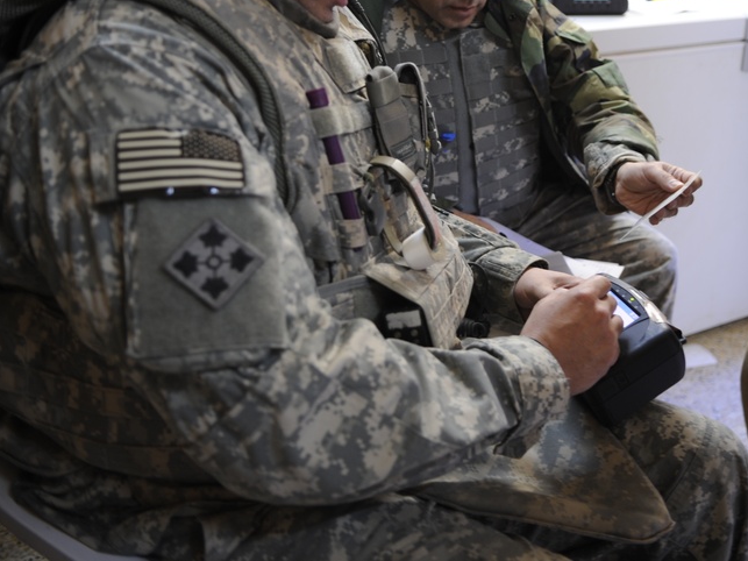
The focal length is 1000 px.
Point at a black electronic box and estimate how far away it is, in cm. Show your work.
Position in the image: (638, 357)
Edges: (620, 420), (652, 302)
Size in pixels = sqrt((652 - 620)**2 + (420 - 302)**2) = 122 px
True size ~ 12.4 cm
Distance = focal length * true size / size in pixels = 1000 * 12.4 / 122 = 101.6 cm
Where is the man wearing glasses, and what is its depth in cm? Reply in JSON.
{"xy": [515, 83], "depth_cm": 146.3}
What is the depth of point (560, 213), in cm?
150.6
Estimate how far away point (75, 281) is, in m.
0.75
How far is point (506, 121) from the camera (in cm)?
145.9
